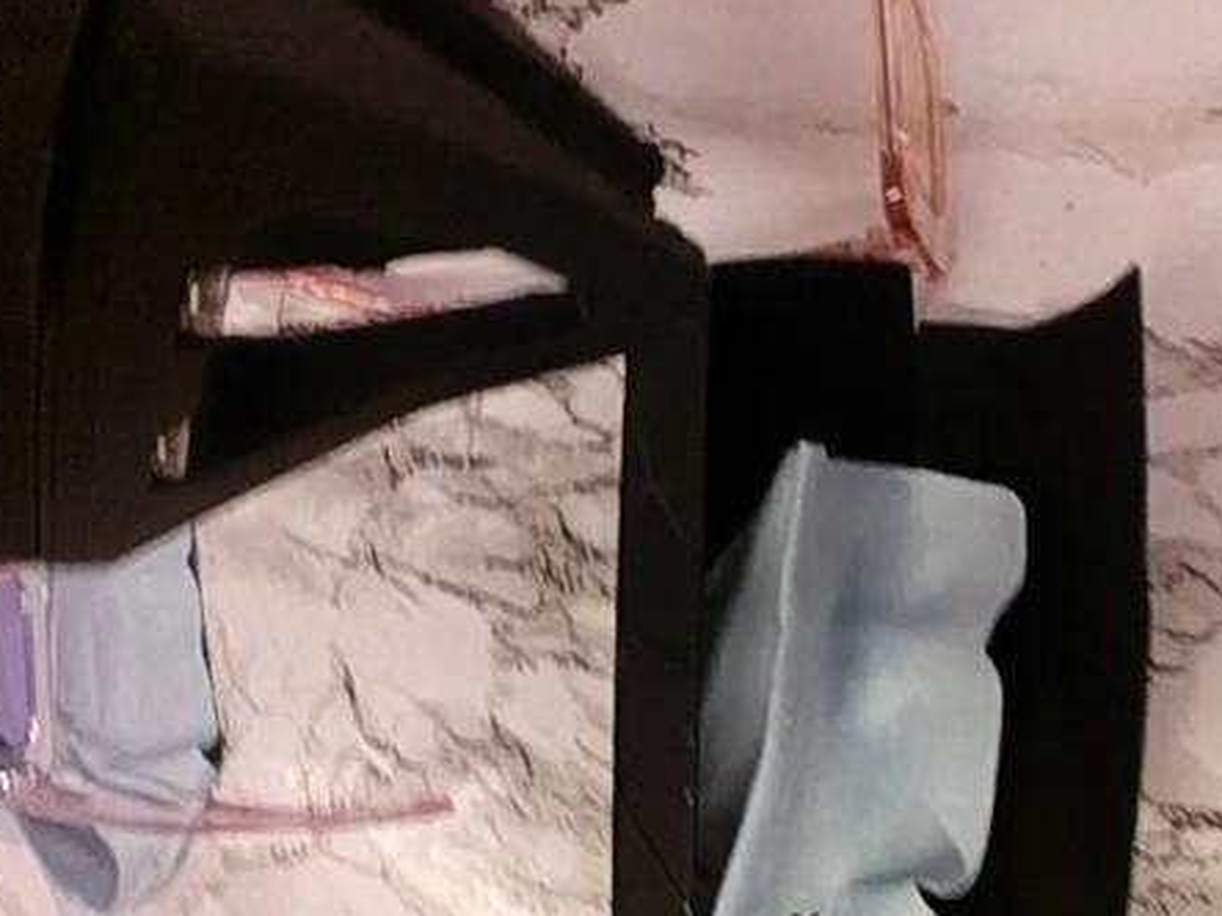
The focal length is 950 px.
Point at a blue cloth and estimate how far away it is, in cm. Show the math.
Position in the image: (848, 782)
Edges: (700, 795), (985, 831)
Span in pixels = √((985 − 700)² + (831 − 795)²) = 287 px
True span ≈ 5.1 cm
Distance = focal length × true span / span in pixels = 950 × 5.1 / 287 = 16.9 cm
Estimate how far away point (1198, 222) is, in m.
0.18
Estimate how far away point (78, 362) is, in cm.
6.1
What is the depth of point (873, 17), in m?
0.19
